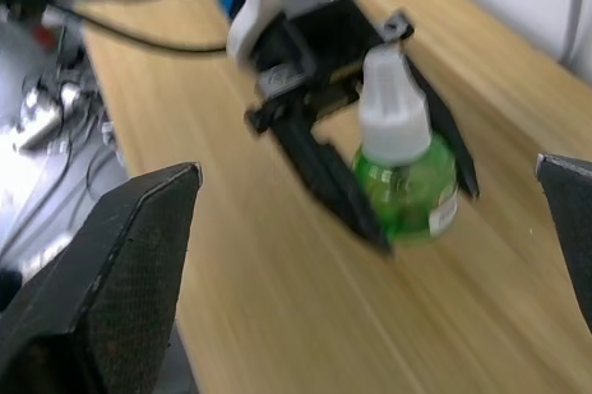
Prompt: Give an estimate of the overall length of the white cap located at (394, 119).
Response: I'd guess 4.6 cm.

